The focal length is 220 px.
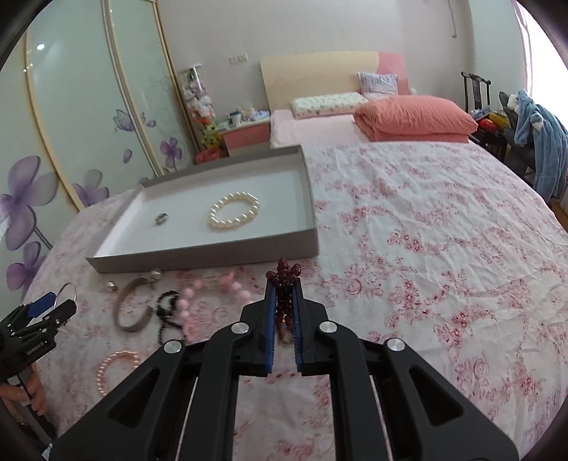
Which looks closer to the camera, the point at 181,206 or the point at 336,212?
the point at 336,212

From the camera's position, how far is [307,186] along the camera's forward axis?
28.3 cm

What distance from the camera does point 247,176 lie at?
349 mm

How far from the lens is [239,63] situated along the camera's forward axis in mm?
1673

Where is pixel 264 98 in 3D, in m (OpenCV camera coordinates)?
(-0.195, -1.340, 1.935)

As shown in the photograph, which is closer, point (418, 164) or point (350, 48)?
point (418, 164)

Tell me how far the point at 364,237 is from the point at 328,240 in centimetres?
3.7

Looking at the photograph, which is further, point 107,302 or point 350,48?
point 350,48

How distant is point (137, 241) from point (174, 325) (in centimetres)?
18.1

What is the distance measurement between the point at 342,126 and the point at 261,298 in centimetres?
148.1

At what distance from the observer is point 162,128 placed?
1.54 meters

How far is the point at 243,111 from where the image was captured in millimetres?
1923

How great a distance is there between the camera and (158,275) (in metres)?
0.21

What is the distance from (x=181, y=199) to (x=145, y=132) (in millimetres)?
1465

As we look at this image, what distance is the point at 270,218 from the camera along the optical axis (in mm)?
260

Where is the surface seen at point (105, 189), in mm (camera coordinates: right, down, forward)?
(-1054, -243, 964)

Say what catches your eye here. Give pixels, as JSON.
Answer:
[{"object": "dark red bead bracelet", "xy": [284, 284]}]

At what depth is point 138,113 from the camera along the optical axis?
3.909 ft
